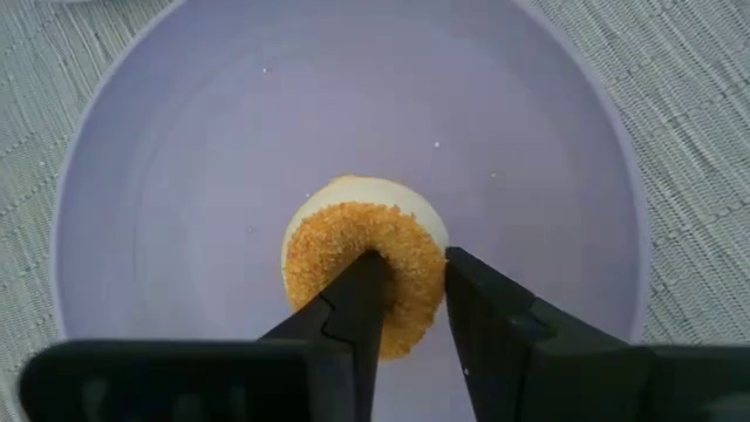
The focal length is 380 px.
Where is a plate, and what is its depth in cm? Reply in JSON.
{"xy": [270, 95], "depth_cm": 14.9}
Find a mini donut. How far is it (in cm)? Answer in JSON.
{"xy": [366, 215], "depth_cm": 9.7}
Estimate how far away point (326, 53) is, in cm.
14.5
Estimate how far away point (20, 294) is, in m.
0.174
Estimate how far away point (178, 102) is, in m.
0.150
